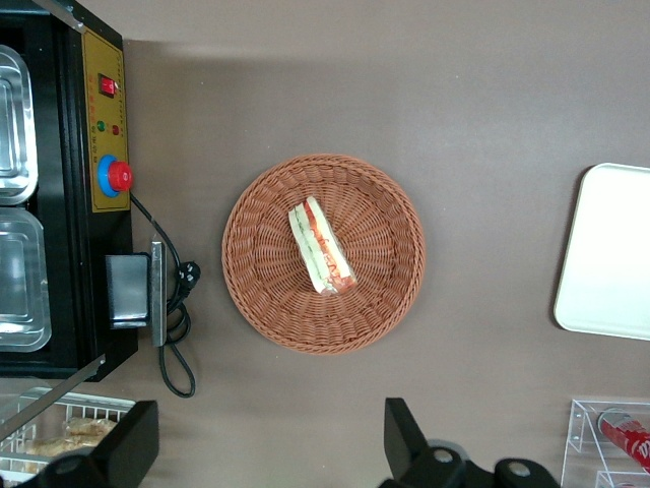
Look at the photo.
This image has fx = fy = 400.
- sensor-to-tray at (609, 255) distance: 615 millimetres
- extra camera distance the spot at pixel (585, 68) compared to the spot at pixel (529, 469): 484 millimetres
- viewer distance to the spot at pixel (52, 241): 491 millimetres
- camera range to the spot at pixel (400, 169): 604 millimetres
